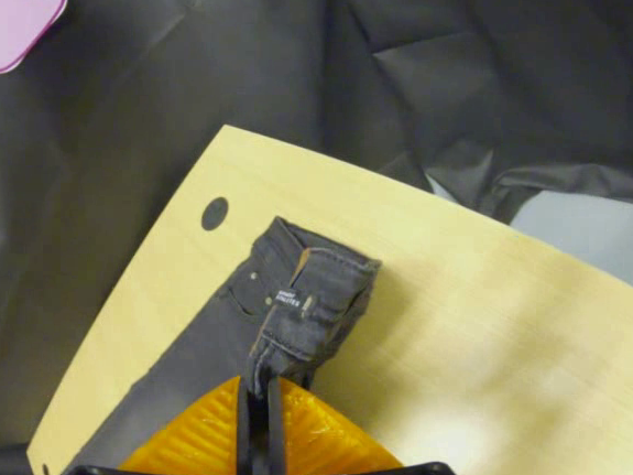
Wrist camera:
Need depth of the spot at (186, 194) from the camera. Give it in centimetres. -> 55.9
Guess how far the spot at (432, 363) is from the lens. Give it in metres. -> 0.244
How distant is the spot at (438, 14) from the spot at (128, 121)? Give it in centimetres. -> 63.1
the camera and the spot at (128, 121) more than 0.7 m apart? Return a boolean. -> false
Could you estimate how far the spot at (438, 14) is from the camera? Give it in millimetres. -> 552
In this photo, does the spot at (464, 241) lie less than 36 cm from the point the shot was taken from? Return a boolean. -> true
